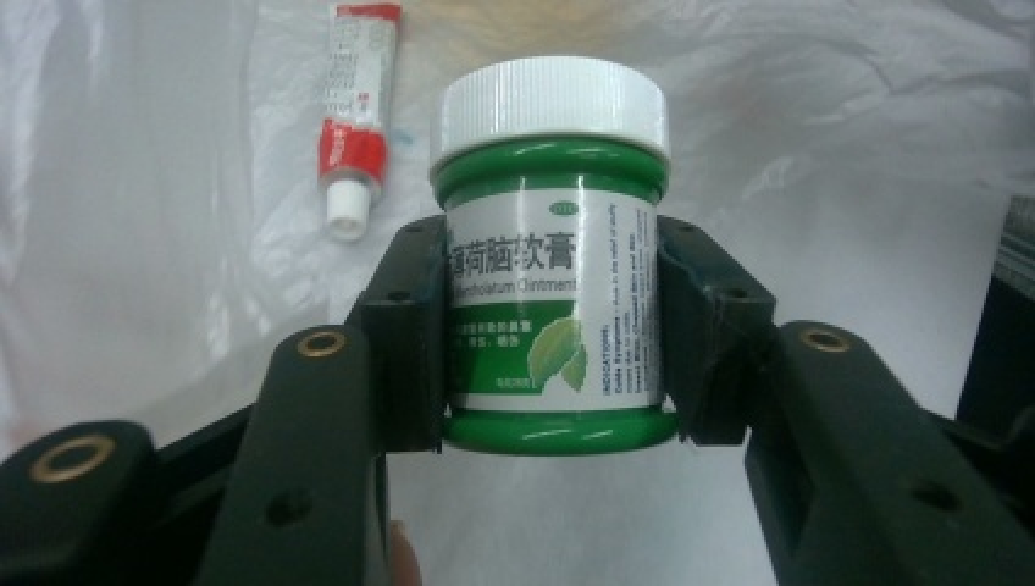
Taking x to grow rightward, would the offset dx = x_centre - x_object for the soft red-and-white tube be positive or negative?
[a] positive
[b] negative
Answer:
a
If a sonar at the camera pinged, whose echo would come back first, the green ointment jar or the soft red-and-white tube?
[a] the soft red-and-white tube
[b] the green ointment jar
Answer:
b
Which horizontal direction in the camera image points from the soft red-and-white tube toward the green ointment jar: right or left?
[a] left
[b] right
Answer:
b
